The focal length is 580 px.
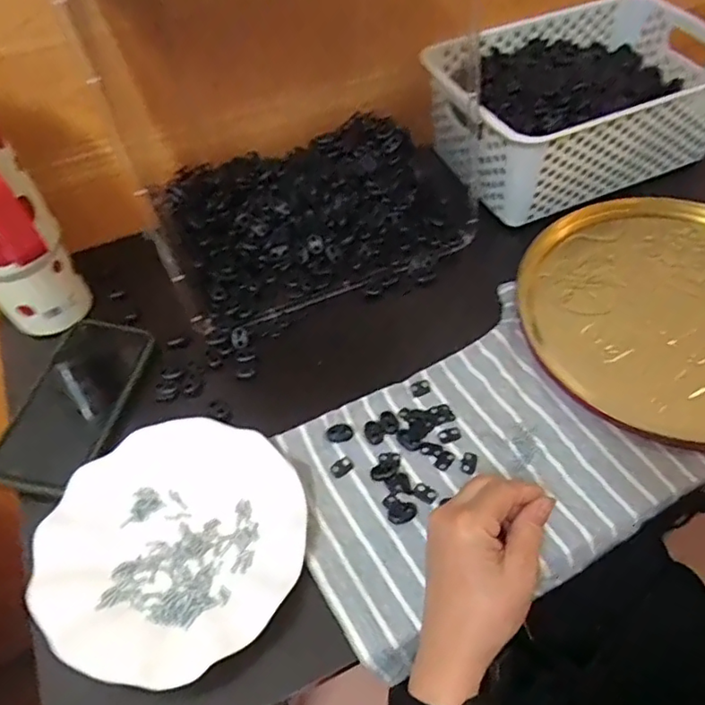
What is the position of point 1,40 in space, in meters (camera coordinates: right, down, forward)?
(-0.282, -0.250, 0.509)

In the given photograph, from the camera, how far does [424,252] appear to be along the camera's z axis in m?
0.592

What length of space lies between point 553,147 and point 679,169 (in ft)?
0.760

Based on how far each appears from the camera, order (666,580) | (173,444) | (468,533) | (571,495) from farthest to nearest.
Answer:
1. (666,580)
2. (173,444)
3. (571,495)
4. (468,533)

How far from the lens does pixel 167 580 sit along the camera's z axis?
40.8cm

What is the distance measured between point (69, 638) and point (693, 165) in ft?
2.495

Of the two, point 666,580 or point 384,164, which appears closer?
point 666,580

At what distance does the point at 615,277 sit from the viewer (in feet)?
1.806

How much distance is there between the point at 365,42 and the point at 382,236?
0.727 ft

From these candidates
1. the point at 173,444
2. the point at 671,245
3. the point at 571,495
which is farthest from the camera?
the point at 671,245

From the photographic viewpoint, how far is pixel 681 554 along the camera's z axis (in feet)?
3.124

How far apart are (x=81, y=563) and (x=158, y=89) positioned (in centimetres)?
42.2

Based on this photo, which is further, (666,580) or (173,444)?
(666,580)

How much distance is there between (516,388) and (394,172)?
27.7cm

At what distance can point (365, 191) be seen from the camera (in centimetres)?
60.9

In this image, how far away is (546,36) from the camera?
2.259ft

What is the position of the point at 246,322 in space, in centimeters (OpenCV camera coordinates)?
(-9.6, -2.7, 54.6)

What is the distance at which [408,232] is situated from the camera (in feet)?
1.981

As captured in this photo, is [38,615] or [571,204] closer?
[38,615]

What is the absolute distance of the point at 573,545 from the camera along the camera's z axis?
401 millimetres

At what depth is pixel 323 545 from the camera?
1.356 ft

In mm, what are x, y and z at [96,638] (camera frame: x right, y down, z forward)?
(-165, 186, 376)

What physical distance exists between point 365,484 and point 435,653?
0.139m
